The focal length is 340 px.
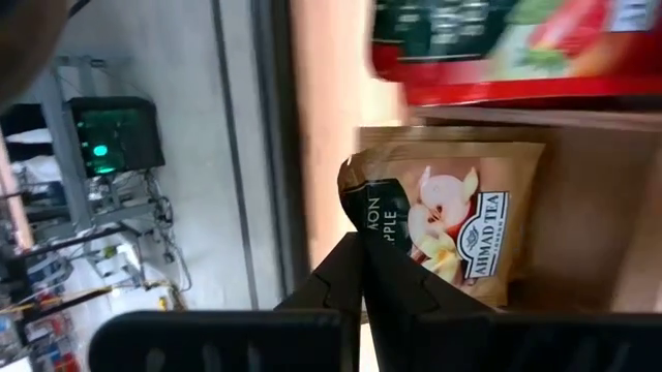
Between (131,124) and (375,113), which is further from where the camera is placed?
(131,124)

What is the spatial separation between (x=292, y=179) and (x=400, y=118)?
0.084 meters

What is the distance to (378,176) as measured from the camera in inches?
4.14

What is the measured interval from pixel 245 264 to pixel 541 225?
71.87 inches

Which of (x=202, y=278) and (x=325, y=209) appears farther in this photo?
(x=202, y=278)

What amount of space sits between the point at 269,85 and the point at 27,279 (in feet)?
8.765

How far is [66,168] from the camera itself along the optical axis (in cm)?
188.4

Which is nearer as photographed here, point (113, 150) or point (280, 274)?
point (280, 274)

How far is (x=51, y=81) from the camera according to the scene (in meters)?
1.843

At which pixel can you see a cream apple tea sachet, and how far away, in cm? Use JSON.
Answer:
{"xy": [454, 223], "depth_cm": 11.5}

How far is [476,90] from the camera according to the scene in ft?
0.347

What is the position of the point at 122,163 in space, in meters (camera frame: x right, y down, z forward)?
(-1.245, -0.145, 1.965)

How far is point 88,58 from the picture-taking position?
224.9 centimetres

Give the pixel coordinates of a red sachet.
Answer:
(497, 47)

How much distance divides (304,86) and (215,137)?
1.646m

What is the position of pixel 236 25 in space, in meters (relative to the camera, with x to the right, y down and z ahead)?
(-0.418, -0.703, 1.434)

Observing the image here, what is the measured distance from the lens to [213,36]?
5.098 ft

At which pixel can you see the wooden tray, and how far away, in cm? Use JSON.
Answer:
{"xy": [579, 196], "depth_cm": 11.3}

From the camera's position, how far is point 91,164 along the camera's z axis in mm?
1883

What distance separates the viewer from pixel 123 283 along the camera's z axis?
8.500 feet
